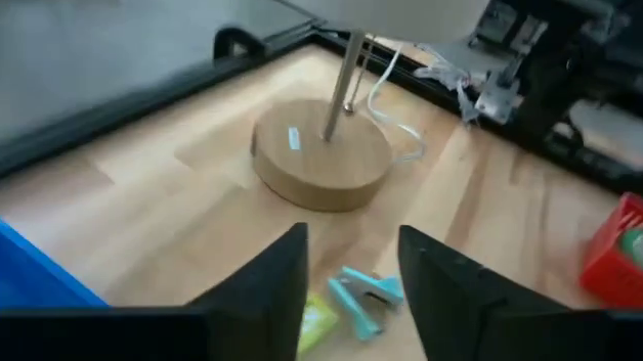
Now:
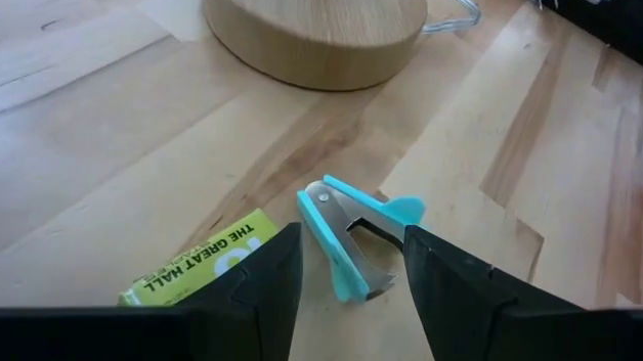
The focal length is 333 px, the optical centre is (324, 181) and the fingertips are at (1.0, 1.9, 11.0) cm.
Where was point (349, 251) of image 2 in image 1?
[362, 309]
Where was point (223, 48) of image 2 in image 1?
[271, 190]
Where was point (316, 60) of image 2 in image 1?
[329, 197]
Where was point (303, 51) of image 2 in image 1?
[322, 193]
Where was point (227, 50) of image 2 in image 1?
[274, 192]
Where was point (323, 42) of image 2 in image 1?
[333, 188]
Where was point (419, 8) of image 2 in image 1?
[385, 155]
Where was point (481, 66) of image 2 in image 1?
[430, 180]
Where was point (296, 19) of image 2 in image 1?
[316, 177]
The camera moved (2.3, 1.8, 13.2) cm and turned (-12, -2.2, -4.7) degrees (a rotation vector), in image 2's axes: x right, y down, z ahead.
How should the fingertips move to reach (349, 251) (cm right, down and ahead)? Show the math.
In image 1: (362, 309)
Lens distortion: small, but there's too little parallax to triangulate reliably
Depth ≈ 13.8 cm
Right of the camera = (x − centre x) × depth ÷ focal length = (349 − 324) × 13.8 ÷ 333 = 1.0 cm
Down from the camera = (y − centre y) × depth ÷ focal length = (251 − 181) × 13.8 ÷ 333 = 2.9 cm
Offset = (right, down, depth) − fingertips = (1.0, 2.9, 13.8) − (1.0, 1.9, 11.0) = (0.0, 1.0, 2.8) cm
Is that point where the fingertips would close? no
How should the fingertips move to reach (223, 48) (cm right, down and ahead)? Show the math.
In image 1: (271, 190)
Lens distortion: small
Corrected for the turn = (271, 190) rotated by (12, 2.2, 4.7) degrees = (286, 116)
Parallax in y = 116 − 48 = 68 px
Pixels from centre = 116 − 181 = -65 px
Depth = (focal length × move down − pixels from centre × move ahead) ÷ parallax = (333 × 1.8 − (-65) × 13.2) ÷ 68 = (599.4 − (-858)) ÷ 68 = 1457.4 ÷ 68 = 21.4 cm
Right of the camera = (x − centre x) × depth ÷ focal length = (223 − 324) × 21.4 ÷ 333 = -6.5 cm
Down from the camera = (y − centre y) × depth ÷ focal length = (48 − 181) × 21.4 ÷ 333 = -8.5 cm
Offset = (right, down, depth) − fingertips = (-6.5, -8.5, 21.4) − (1.0, 1.9, 11.0) = (-7.5, -10.4, 10.4) cm
Is that point where the fingertips would close? no
